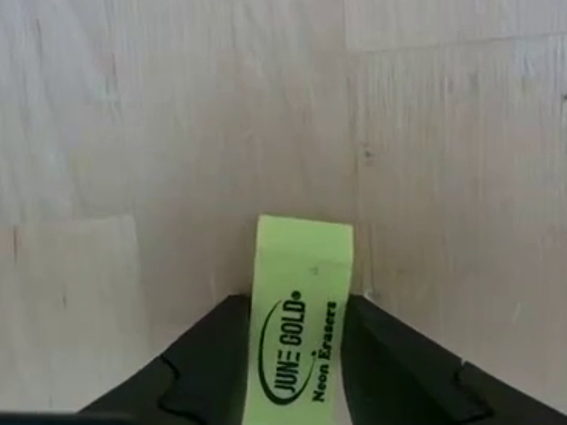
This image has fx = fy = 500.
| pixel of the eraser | 303,334 |
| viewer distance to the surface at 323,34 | 3.8 inches |
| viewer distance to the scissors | No scissors visible |
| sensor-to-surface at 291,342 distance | 3.8 inches |
